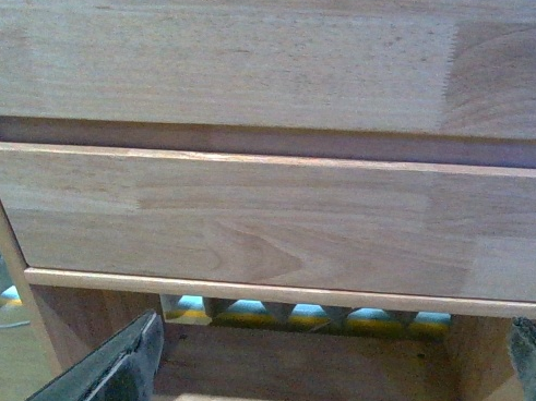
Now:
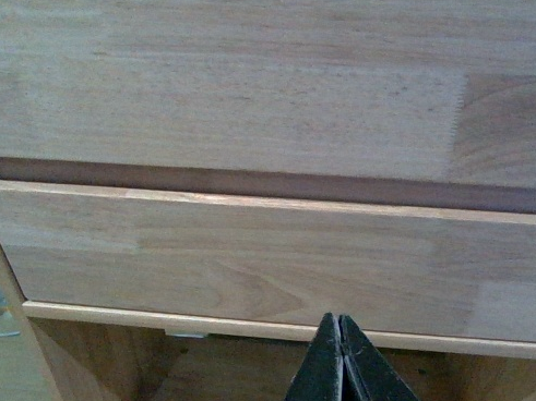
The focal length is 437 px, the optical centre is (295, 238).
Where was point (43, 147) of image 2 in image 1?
[47, 105]
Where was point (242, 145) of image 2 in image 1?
[242, 99]
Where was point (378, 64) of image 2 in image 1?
[372, 14]
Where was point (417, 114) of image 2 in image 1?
[411, 65]
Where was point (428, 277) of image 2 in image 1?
[424, 234]
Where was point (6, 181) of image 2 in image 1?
[10, 142]
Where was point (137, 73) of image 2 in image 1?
[139, 27]
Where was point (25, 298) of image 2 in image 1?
[27, 264]
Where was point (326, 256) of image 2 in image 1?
[324, 214]
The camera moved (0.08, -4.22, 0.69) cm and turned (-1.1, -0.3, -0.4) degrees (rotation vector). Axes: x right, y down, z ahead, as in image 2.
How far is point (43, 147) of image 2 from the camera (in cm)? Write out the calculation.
Match in image 1: (47, 105)
Lens distortion: small
With the camera's turn undone = (47, 105) rotated by (1.1, 0.3, 0.4) degrees = (49, 94)
Disparity in y = 94 − 147 = -53 px
Pixels from centre = 94 − 238 = -144 px
Depth = (focal length × move down − pixels from centre × move ahead) / disparity = (437 × (-4.22) − (-144) × 0.69) / (-53) = (-1844.14 − (-99.36)) / (-53) = -1744.78 / (-53) = 32.9 cm
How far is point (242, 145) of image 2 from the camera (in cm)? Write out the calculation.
Match in image 1: (242, 99)
Lens distortion: small
With the camera's turn undone = (242, 99) rotated by (1.1, 0.3, 0.4) degrees = (245, 89)
Disparity in y = 89 − 145 = -56 px
Pixels from centre = 89 − 238 = -149 px
Depth = (focal length × move down − pixels from centre × move ahead) / disparity = (437 × (-4.22) − (-149) × 0.69) / (-56) = (-1844.14 − (-102.81)) / (-56) = -1741.33 / (-56) = 31.1 cm
